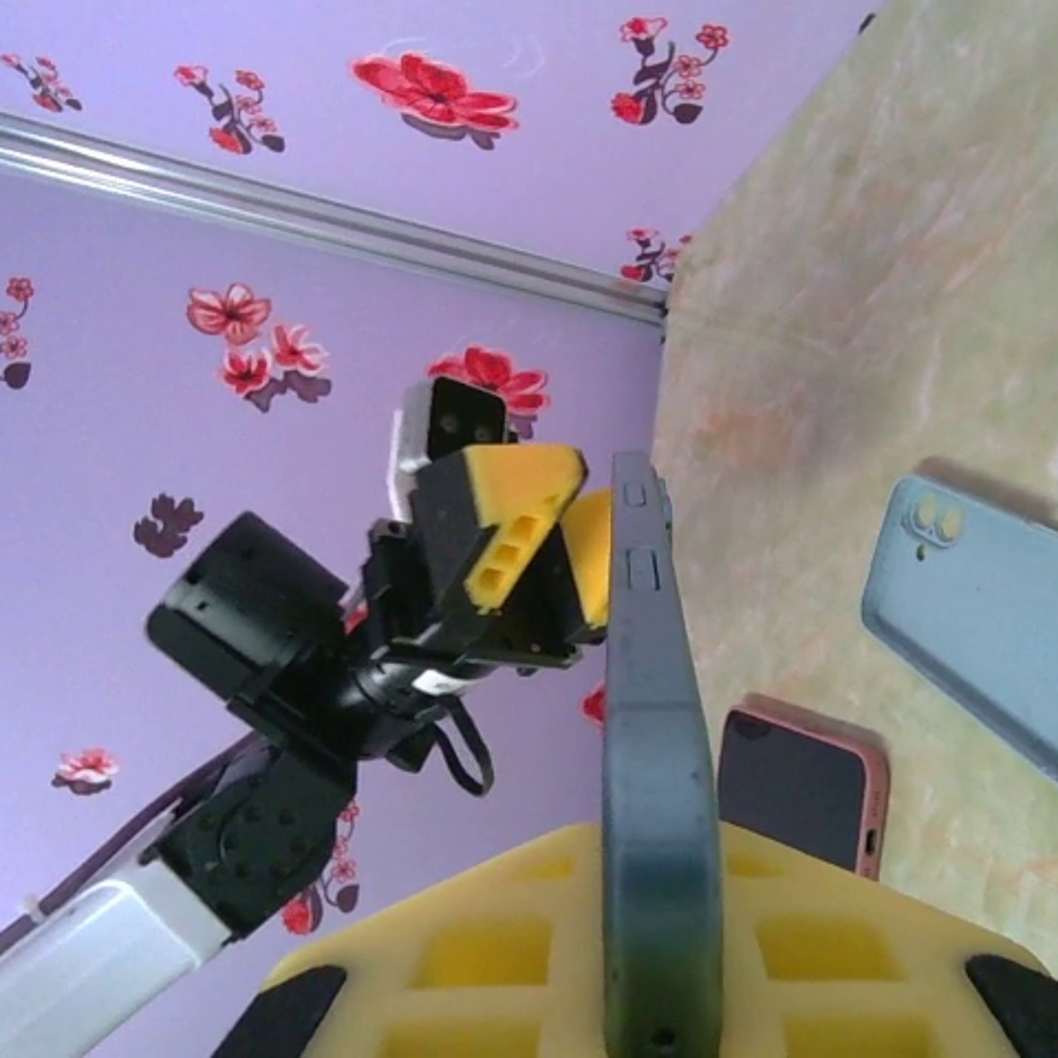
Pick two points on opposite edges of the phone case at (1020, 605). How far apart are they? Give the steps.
Actual size ≈ 7.6 cm
Edge pixels: (975, 717), (1052, 527)
Size in pixels = sqrt((1052 - 975)^2 + (717 - 527)^2) = 205 px
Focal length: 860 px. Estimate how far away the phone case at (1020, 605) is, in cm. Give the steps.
Depth = focal length * actual size / size in pixels = 860 * 7.6 / 205 = 31.9 cm
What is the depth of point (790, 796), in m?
0.419
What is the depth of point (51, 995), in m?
0.352
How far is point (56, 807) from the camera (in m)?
0.676
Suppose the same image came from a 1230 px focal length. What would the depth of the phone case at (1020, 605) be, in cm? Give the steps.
Depth = focal length * actual size / size in pixels = 1230 * 7.6 / 205 = 45.6 cm
